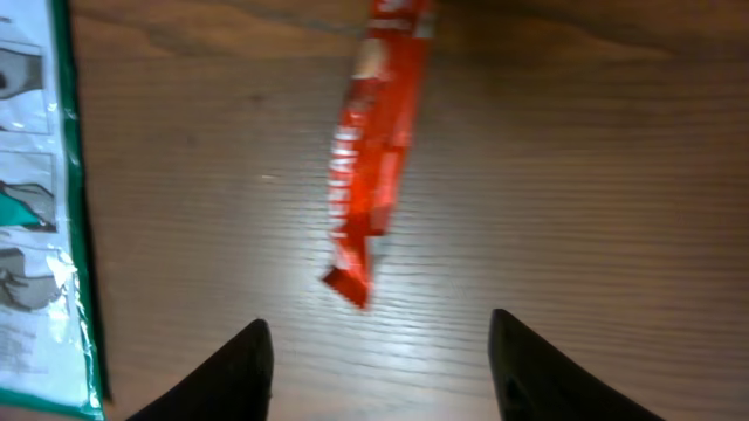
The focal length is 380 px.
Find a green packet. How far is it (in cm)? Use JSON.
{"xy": [50, 381], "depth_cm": 21.7}
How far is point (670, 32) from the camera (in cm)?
14.0
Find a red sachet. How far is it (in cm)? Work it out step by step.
Pixel: (376, 126)
Opposite edges: (333, 138), (405, 156)
Span in pixels = sqrt((405 - 333)^2 + (156 - 138)^2) = 74 px
Physical span: about 3.2 cm
Depth = focal length * physical span / span in pixels = 380 * 3.2 / 74 = 16.4 cm
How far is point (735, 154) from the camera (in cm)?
15.1
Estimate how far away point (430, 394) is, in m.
0.205
